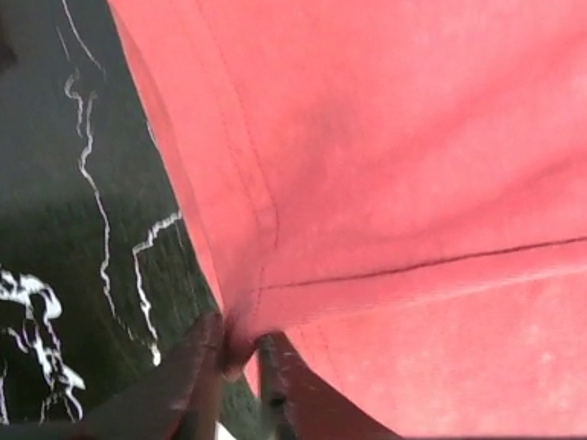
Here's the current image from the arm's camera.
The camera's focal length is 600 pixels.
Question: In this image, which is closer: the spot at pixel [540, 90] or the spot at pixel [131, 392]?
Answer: the spot at pixel [131, 392]

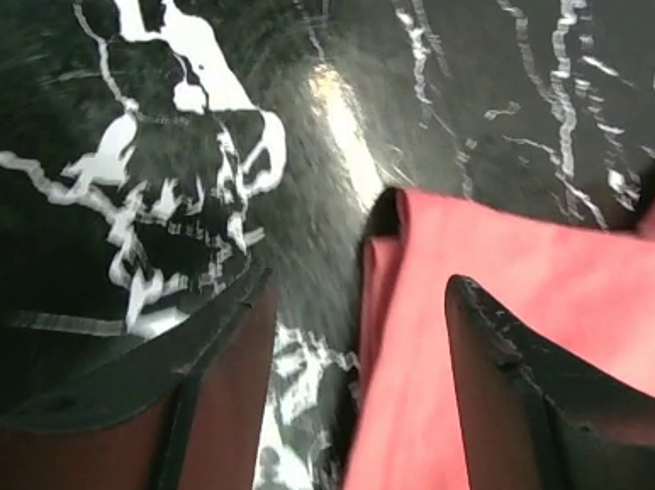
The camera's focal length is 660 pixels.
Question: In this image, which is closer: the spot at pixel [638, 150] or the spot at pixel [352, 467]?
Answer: the spot at pixel [352, 467]

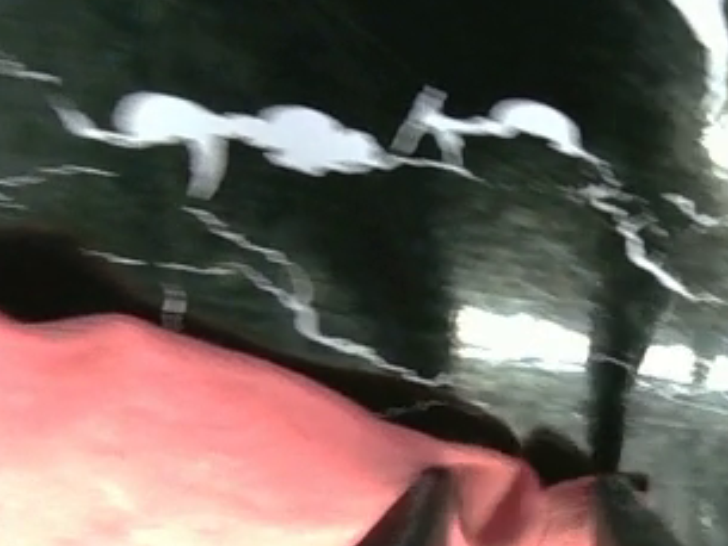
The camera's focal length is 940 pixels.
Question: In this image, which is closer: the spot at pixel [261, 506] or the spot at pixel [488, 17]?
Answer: the spot at pixel [488, 17]

